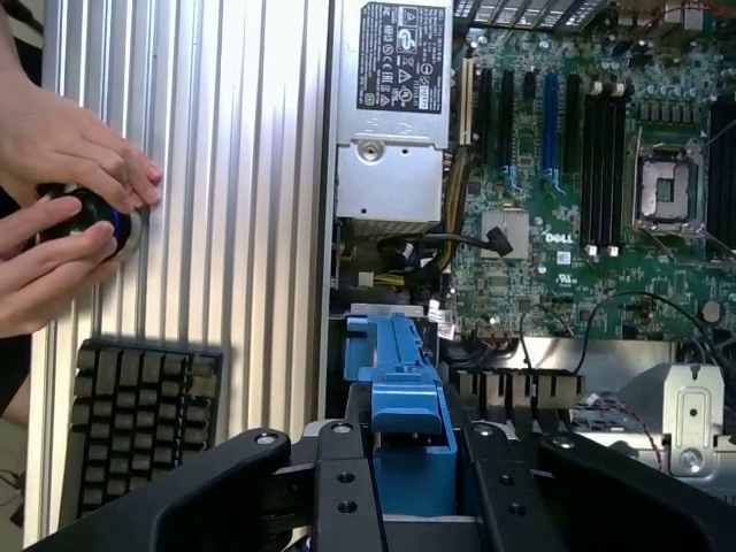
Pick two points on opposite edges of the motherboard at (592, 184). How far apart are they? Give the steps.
Real size ≈ 26.3 cm
Opposite edges: (592, 31), (592, 309)
Size in pixels = 309 − 31 = 278 px
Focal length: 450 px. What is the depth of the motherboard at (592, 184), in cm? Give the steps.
Distance = focal length × real size ÷ size in pixels = 450 × 26.3 ÷ 278 = 42.6 cm
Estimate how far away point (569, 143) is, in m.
0.420
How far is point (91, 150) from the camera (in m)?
0.373
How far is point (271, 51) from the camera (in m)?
0.432
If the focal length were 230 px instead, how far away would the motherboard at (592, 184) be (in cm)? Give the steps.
Distance = focal length × real size ÷ size in pixels = 230 × 26.3 ÷ 278 = 21.8 cm
